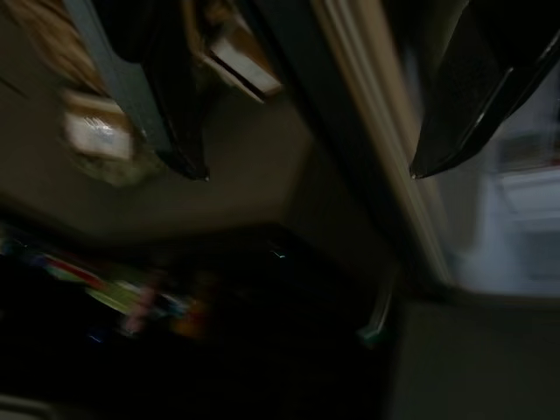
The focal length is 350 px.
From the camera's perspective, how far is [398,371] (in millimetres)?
398

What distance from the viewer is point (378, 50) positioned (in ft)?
0.587

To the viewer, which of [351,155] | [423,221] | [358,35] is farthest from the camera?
[423,221]

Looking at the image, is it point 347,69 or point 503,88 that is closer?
point 503,88

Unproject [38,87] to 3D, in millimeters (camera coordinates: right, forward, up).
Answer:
(-595, 836, 314)

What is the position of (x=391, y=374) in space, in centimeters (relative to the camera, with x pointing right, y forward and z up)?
(13.0, 40.1, -18.6)

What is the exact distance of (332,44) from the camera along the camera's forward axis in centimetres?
16.3

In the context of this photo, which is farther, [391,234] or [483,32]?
[391,234]

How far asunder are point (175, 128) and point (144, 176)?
0.871 meters

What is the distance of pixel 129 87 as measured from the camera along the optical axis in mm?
68

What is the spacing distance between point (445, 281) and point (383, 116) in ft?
0.817

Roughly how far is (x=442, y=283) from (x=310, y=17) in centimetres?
32.6

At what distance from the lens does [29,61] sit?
2.676 feet

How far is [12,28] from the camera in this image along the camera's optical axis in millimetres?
789

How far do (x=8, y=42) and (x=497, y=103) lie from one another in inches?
42.49

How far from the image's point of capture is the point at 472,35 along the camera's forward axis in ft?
0.242

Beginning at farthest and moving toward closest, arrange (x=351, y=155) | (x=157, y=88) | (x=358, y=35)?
(x=351, y=155) > (x=358, y=35) > (x=157, y=88)

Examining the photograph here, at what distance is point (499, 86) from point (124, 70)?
7.4 cm

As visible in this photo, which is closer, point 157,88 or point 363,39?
point 157,88

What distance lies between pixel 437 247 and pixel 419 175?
24.6cm

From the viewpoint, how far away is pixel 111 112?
2.634 feet

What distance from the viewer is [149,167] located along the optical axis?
34.17 inches

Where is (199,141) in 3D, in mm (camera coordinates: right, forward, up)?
(-23, 96, 21)
